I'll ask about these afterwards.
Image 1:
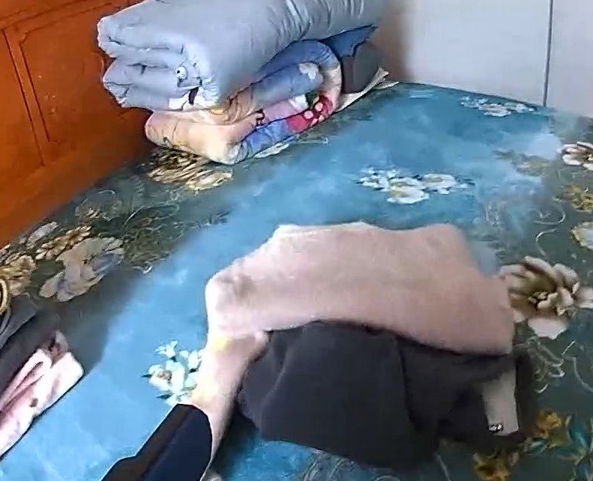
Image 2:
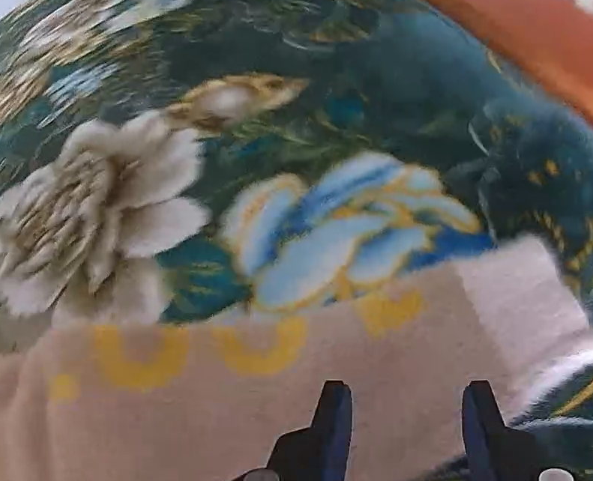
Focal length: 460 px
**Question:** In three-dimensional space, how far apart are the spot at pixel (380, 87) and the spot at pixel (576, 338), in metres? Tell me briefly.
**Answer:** I'd say 0.263 m.

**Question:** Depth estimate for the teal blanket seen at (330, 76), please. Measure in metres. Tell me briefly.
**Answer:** Close to 0.405 m.

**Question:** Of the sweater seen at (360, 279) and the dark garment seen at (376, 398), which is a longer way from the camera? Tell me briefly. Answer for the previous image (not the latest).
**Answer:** The sweater is further.

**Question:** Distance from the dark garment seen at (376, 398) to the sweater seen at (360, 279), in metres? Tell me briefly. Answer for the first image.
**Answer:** I get 0.170 m.

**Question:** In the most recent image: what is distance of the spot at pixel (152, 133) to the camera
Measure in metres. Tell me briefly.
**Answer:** Roughly 0.426 m from the viewpoint.

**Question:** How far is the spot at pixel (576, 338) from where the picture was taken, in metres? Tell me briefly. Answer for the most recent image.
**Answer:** Close to 0.228 m.

